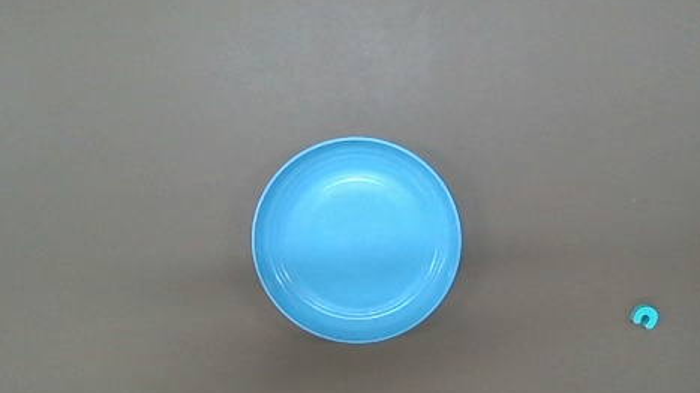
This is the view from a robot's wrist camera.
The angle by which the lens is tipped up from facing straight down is 6 deg.
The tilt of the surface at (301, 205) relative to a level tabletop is 7 deg.
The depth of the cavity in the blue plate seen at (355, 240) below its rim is 1.7 centimeters.
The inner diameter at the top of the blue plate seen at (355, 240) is 18.5 centimeters.
